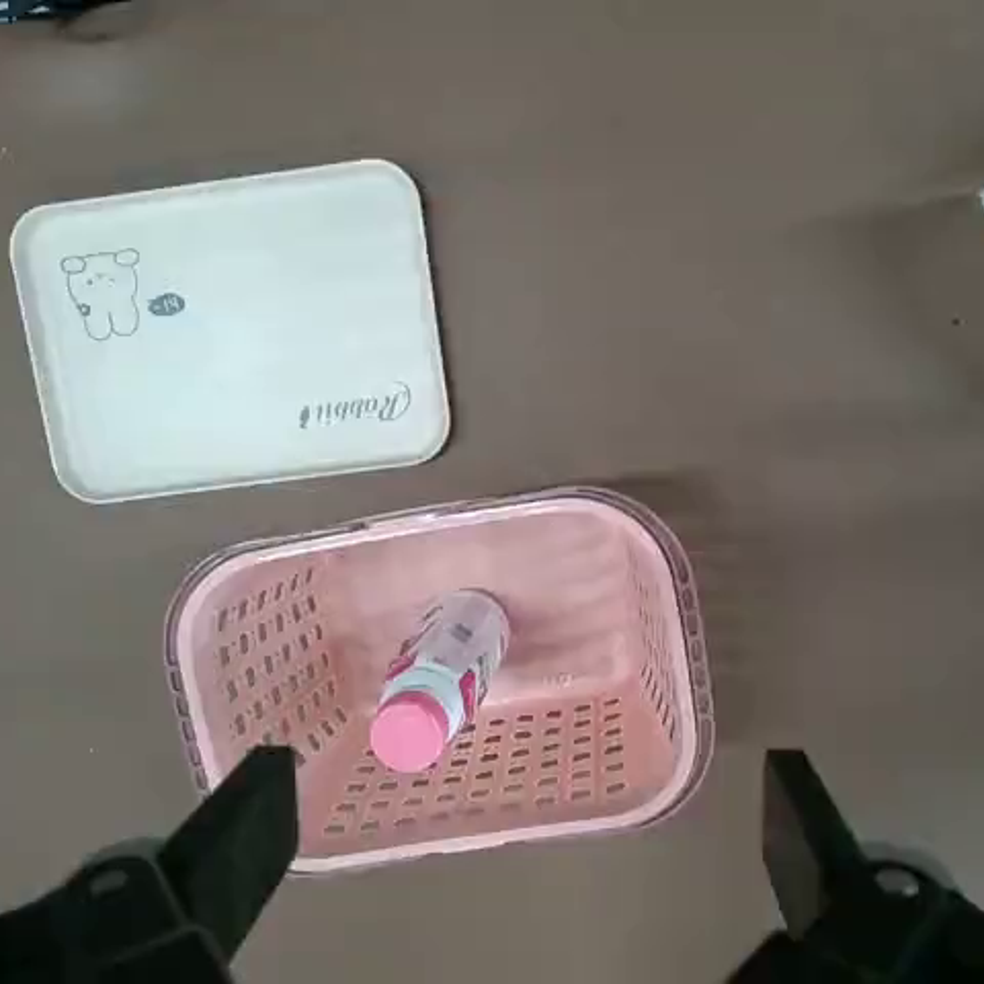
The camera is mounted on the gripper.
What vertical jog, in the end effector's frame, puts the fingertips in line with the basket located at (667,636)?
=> 59mm down
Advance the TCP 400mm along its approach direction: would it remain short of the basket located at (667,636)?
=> No
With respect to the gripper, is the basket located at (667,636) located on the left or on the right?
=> right
